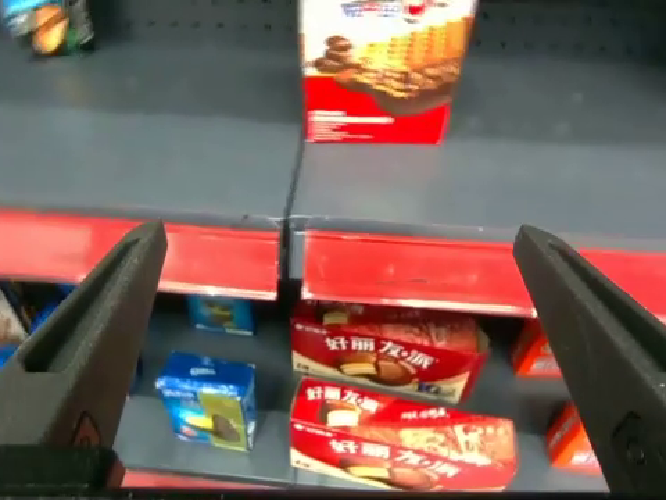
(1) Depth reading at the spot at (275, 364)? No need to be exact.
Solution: 61 cm
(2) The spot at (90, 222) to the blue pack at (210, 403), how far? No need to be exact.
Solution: 29 cm
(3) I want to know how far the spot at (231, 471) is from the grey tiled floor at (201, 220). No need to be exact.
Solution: Not in the image
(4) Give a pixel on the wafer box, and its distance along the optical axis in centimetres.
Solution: (386, 70), 30 cm
